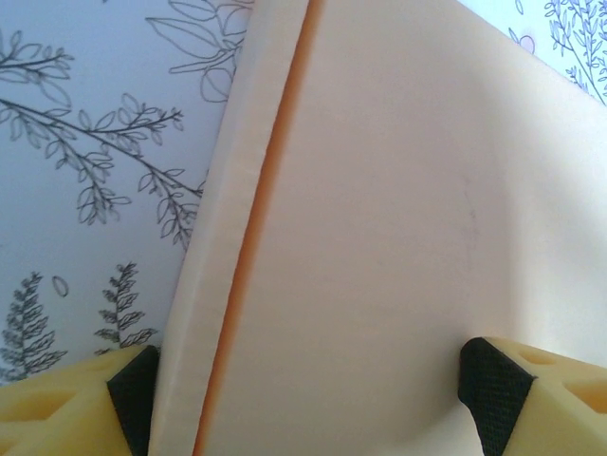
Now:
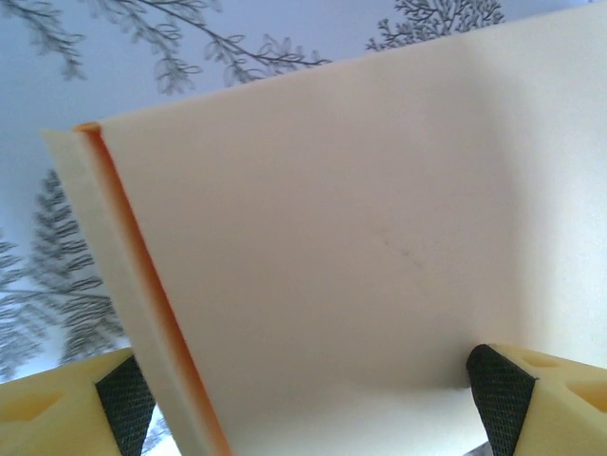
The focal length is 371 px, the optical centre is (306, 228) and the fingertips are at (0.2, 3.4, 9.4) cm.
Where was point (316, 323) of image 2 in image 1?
out of view
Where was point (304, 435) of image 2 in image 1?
out of view
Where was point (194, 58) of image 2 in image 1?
[125, 189]
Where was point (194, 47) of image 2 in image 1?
[127, 177]
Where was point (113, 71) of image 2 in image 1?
[27, 197]
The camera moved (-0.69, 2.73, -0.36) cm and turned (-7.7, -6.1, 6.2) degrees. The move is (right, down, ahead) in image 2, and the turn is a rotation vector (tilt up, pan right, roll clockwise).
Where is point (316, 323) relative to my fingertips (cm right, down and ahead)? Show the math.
Same point in image 1: out of view, so can't triangulate
Estimated depth ≈ 7.4 cm
Right of the camera = (x − centre x) × depth / focal length = (316 − 306) × 7.4 / 371 = 0.2 cm
Down from the camera = (y − centre y) × depth / focal length = (323 − 228) × 7.4 / 371 = 1.9 cm
From the fingertips = (right, down, depth) − fingertips = (0.2, 1.9, 7.4) − (0.2, 3.4, 9.4) = (0.0, -1.5, -2.0) cm
Between the fingers? no
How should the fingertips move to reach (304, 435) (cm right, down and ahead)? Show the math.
Same point in image 1: out of view, so can't triangulate
Estimated depth ≈ 7.7 cm
Right of the camera = (x − centre x) × depth / focal length = (304 − 306) × 7.7 / 371 = 0.0 cm
Down from the camera = (y − centre y) × depth / focal length = (435 − 228) × 7.7 / 371 = 4.3 cm
From the fingertips = (right, down, depth) − fingertips = (0.0, 4.3, 7.7) − (0.2, 3.4, 9.4) = (-0.2, 0.9, -1.7) cm
Between the fingers? yes
